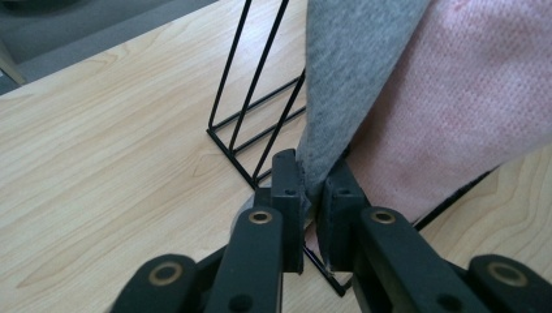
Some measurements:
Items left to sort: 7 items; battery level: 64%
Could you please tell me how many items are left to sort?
There are 7 items left to sort.
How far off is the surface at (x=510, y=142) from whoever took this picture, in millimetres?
Around 87 mm
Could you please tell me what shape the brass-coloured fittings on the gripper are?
The brass-coloured fittings are round, like small rings.
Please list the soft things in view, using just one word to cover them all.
Fabrics
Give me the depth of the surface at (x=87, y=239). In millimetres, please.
Around 192 mm
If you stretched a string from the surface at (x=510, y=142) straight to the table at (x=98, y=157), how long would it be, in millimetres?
Around 257 mm
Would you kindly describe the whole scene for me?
A black gripper is closed around a piece of grey fabric, with a pink knitted fabric beside it. Behind and below them is a black wire frame on a light wood-grain surface. Something grey is partly visible in the top left corner.
